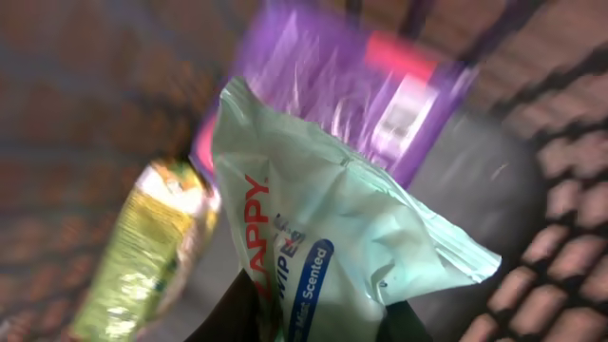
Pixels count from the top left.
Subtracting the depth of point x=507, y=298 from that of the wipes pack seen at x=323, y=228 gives -10.6 cm.
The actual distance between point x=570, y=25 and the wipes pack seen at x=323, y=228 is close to 11.6 cm.
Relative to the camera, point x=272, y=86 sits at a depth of 16.9 cm.
